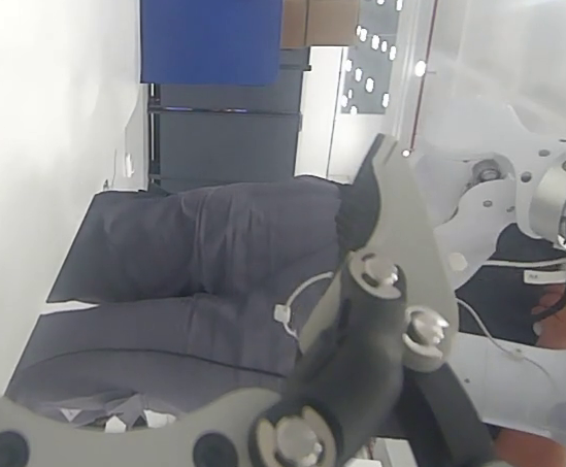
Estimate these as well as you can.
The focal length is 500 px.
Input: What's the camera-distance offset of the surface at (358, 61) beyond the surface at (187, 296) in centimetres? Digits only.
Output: 601.1
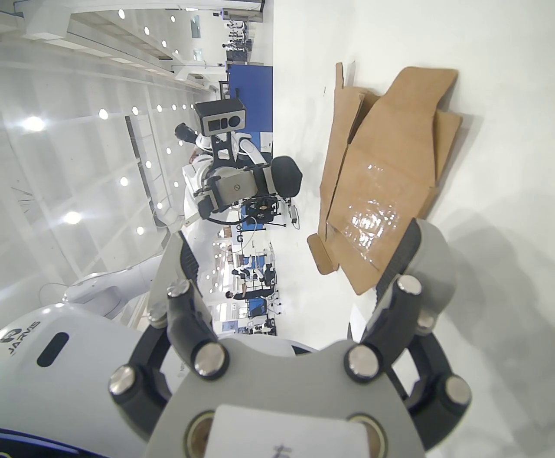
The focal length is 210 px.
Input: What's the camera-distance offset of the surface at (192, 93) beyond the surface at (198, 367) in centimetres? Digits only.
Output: 620.5
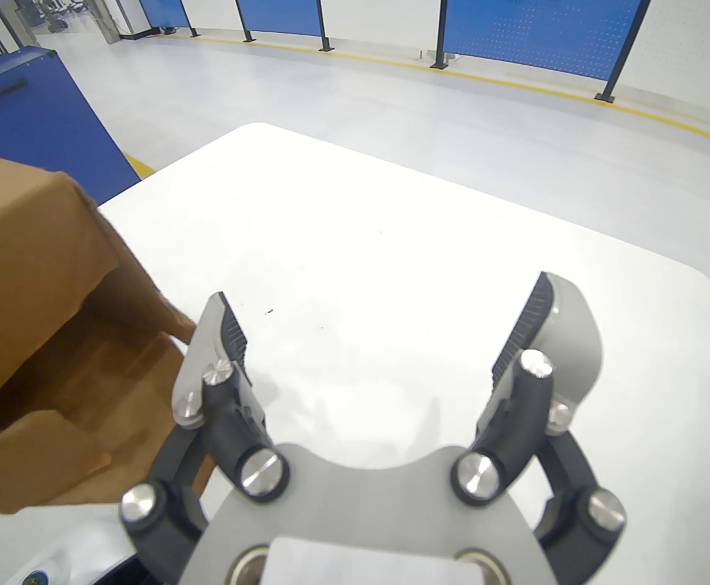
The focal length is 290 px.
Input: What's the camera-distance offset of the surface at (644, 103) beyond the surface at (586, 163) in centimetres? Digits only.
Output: 30.4
